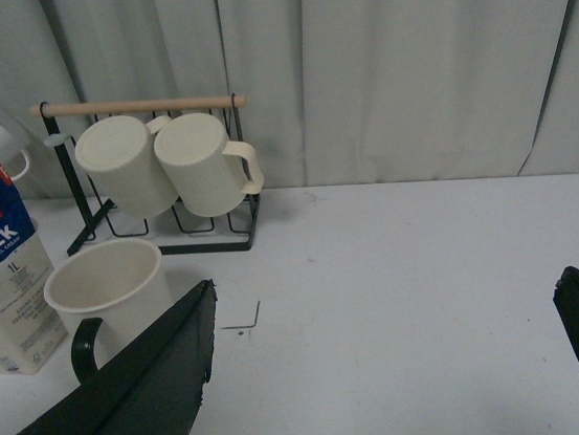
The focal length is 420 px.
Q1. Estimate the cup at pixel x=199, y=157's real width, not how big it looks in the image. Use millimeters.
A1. 85 mm.

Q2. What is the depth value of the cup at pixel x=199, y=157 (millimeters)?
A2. 419 mm.

